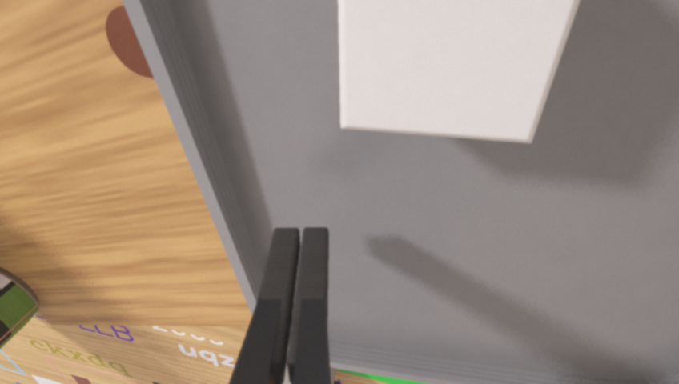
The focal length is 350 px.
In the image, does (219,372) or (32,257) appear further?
(219,372)

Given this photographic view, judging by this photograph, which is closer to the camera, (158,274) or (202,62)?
(202,62)

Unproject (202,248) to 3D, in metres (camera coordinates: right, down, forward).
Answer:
(-0.063, 0.026, 0.163)

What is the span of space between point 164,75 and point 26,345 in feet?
1.103

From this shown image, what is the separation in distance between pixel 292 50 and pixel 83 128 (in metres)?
0.094

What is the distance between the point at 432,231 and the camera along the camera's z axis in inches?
4.88

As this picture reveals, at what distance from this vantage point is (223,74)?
10.6 cm

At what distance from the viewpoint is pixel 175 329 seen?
22.1 cm

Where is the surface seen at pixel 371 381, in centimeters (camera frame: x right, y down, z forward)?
(1.9, 11.1, 20.7)

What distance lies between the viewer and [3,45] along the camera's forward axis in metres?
0.120

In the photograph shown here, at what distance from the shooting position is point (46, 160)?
0.150m

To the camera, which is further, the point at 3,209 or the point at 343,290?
the point at 3,209

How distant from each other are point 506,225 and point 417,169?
0.036 meters

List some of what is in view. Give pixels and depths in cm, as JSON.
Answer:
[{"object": "tray", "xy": [442, 211], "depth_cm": 11.8}, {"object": "cube", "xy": [450, 65], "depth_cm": 5.7}, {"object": "coin", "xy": [126, 42], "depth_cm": 10.7}]

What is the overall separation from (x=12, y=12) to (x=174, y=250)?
0.106 metres

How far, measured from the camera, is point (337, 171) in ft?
0.385

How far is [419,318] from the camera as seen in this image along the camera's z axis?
15.4 cm

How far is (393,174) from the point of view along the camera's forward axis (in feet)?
0.372
